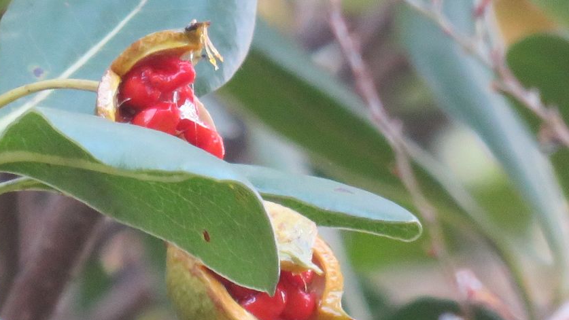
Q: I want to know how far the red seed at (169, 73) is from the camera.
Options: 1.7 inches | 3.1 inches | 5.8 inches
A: 5.8 inches
